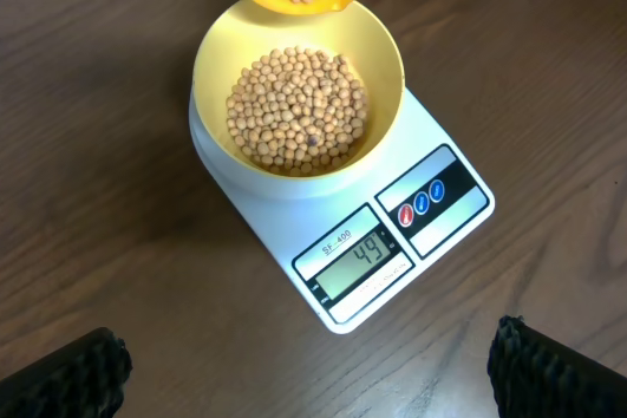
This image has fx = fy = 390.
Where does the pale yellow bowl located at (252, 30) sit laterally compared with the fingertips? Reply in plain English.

The lateral offset of the pale yellow bowl located at (252, 30) from the gripper fingertips is 3.5 cm to the left.

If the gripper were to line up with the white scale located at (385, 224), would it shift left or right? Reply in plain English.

From the hand's current position, the white scale located at (385, 224) is to the right.

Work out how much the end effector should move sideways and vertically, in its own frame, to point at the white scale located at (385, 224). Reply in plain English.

The sideways and vertical offset from the gripper's axis to the white scale located at (385, 224) is 5.3 cm to the right and 5.2 cm down.

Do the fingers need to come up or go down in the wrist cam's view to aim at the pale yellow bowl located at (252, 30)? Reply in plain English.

To point straight at the pale yellow bowl located at (252, 30), the robot's hand shifts in its camera picture up.

